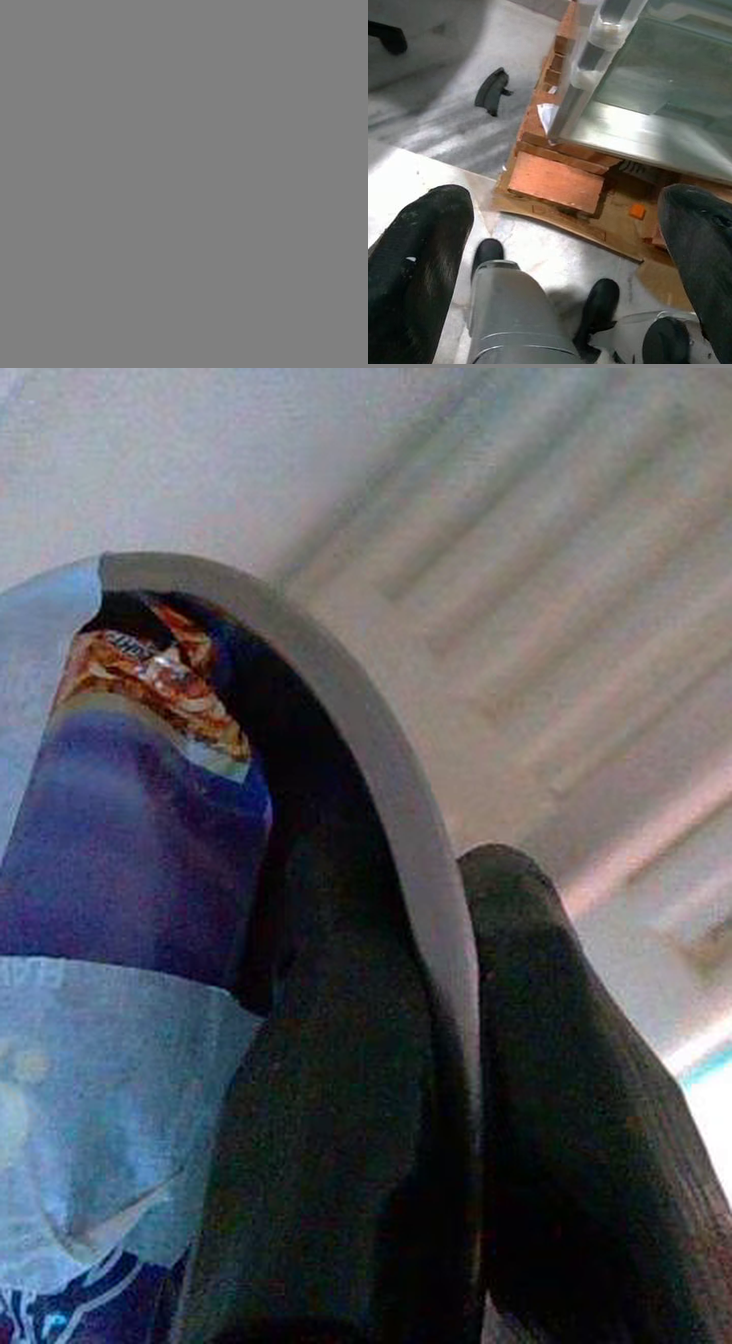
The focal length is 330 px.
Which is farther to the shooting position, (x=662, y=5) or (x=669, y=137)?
(x=669, y=137)

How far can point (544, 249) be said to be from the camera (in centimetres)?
74.9

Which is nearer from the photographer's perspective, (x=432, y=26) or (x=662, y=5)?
(x=662, y=5)

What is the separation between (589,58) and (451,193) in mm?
280

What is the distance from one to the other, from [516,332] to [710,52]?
1.292ft

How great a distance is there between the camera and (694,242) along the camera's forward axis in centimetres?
8.0

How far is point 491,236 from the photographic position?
0.737 metres

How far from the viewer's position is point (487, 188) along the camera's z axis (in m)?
0.756

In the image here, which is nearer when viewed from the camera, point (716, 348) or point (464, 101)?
point (716, 348)

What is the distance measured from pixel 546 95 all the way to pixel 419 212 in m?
0.576

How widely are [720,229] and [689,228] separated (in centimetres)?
1.3

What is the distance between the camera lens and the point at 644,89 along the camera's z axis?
522 mm

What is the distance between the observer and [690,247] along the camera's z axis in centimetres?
8.2

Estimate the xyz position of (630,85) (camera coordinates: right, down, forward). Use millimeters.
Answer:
(129, -155, 516)

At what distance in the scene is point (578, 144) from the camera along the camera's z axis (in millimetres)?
573

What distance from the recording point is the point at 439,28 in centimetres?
82.6

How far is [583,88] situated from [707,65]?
19.0cm

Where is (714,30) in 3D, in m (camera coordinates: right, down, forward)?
(0.184, -0.170, 0.361)

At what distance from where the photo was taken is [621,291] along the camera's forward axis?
75.7 centimetres

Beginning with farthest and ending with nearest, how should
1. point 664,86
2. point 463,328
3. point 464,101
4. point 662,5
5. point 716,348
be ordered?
1. point 464,101
2. point 463,328
3. point 664,86
4. point 662,5
5. point 716,348

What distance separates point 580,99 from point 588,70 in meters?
0.070

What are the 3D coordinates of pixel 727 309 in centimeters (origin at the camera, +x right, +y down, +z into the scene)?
(3.8, 2.7, 6.9)

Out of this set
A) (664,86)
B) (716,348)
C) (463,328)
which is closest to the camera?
(716,348)
